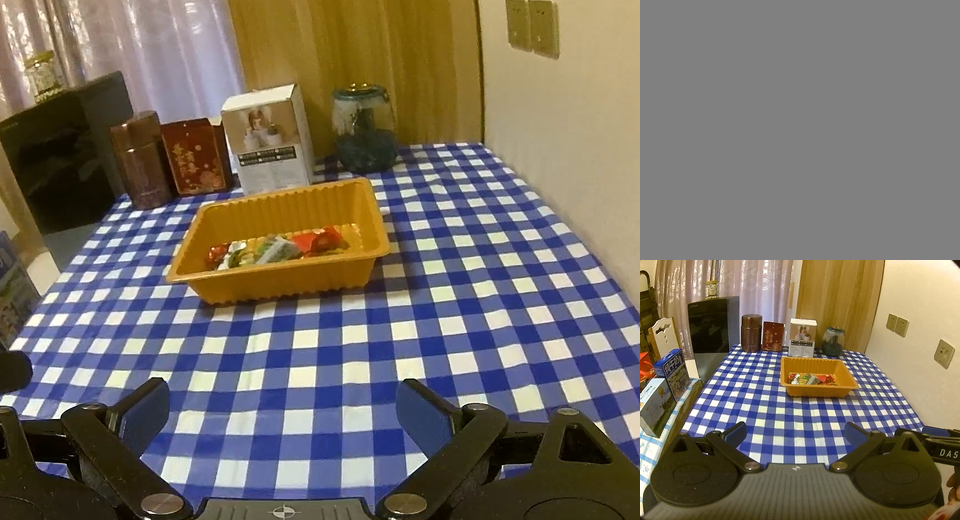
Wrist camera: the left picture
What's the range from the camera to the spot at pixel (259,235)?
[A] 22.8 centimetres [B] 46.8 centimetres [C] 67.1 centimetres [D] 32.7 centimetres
C
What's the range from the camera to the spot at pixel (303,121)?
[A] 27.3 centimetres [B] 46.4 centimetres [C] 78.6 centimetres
C
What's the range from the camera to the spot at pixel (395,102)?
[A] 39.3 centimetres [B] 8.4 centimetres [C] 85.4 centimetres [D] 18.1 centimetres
C
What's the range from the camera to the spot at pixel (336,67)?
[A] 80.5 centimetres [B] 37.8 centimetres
A
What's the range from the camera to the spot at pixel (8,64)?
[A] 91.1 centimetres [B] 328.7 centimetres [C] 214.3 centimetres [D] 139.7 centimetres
D
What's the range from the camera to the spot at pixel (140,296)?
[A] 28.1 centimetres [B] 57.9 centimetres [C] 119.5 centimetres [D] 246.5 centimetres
B
